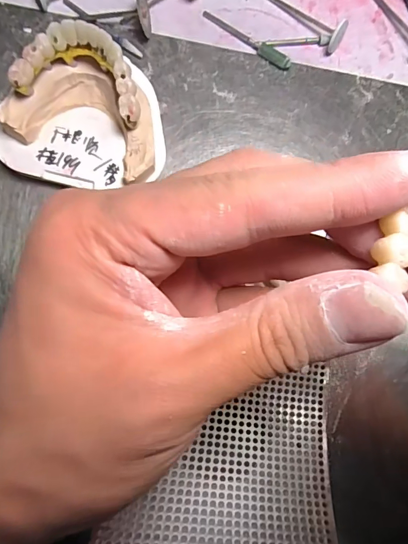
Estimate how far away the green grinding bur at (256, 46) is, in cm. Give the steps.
Endpoints: (203, 11), (289, 67)
Actual span: about 5.5 cm
Span in pixels = sqrt((289 - 203)^2 + (67 - 11)^2) = 103 px
Focal length: about 400 px
Depth = focal length * actual span / span in pixels = 400 * 5.5 / 103 = 21.4 cm
